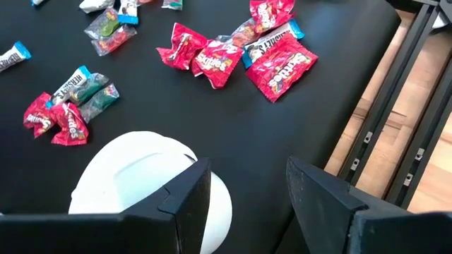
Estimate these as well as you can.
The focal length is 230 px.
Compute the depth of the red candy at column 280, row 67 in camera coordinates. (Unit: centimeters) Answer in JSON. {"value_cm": 31.2}
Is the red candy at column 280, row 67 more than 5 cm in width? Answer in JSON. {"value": true}
